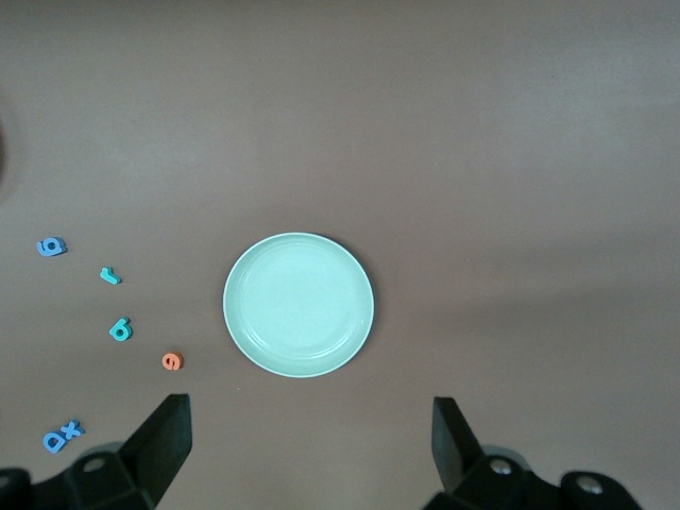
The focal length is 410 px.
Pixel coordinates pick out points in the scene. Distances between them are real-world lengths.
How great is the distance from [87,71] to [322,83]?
0.304m

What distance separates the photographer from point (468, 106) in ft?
1.667

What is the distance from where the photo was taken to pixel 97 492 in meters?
0.095

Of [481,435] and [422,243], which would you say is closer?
[422,243]

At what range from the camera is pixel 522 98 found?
1.651 feet

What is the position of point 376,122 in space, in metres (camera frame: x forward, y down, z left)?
(0.517, -0.169, -0.043)

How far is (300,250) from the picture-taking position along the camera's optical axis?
21.46 inches

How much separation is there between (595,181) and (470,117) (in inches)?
7.06

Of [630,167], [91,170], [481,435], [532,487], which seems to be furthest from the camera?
[481,435]

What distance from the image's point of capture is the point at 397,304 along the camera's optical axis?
557 mm

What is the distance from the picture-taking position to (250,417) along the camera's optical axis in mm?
600

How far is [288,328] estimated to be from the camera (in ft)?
1.863

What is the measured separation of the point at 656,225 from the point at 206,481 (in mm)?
728

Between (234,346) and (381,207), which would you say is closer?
(381,207)

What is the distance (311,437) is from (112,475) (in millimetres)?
541

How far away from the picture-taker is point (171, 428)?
0.133 metres

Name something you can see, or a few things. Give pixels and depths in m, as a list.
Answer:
- green plate (299, 304): 0.561 m

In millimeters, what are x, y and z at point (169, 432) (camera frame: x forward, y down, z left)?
(131, 57, 55)
